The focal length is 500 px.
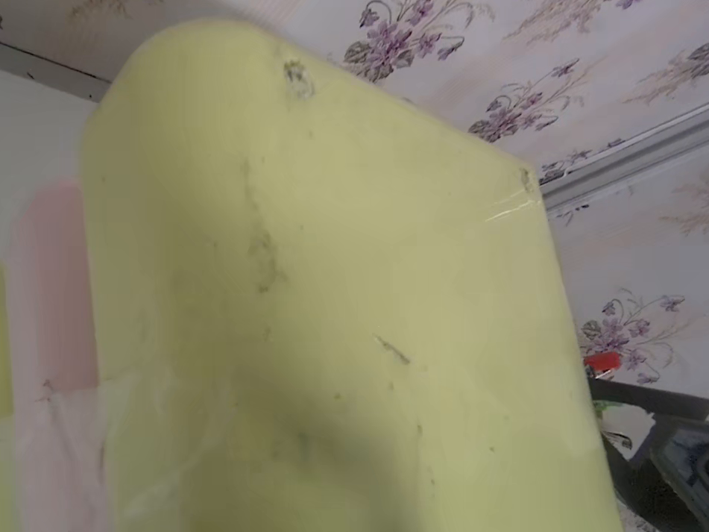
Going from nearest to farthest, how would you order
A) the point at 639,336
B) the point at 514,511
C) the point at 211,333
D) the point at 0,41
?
the point at 211,333, the point at 514,511, the point at 0,41, the point at 639,336

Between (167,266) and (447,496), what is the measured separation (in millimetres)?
90

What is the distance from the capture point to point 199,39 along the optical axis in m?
0.113

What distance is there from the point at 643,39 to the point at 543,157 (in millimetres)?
202

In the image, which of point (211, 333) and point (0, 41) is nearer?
point (211, 333)

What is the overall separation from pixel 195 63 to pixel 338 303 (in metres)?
0.059

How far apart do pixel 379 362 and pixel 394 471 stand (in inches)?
0.95

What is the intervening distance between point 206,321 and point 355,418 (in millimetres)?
40

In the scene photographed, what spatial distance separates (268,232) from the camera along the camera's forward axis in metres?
0.107

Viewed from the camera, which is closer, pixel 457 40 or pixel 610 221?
pixel 457 40

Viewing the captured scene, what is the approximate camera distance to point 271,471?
9.4 centimetres

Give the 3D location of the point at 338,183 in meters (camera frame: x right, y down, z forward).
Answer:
(-0.005, -0.018, 0.129)

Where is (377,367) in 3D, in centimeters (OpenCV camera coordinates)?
(0.5, 2.4, 12.3)

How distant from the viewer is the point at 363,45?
17.58 inches

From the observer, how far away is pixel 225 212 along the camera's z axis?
10.4 cm

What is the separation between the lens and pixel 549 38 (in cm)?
52.0

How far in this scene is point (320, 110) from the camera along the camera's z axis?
0.424 ft

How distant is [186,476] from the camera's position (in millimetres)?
91

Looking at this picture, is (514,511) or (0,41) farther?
(0,41)

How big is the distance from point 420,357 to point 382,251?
0.092 ft

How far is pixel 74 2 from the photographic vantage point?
0.317 metres

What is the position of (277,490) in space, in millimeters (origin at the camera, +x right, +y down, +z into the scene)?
(-15, 42, 94)

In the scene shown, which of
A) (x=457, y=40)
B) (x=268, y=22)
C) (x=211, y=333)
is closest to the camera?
(x=211, y=333)
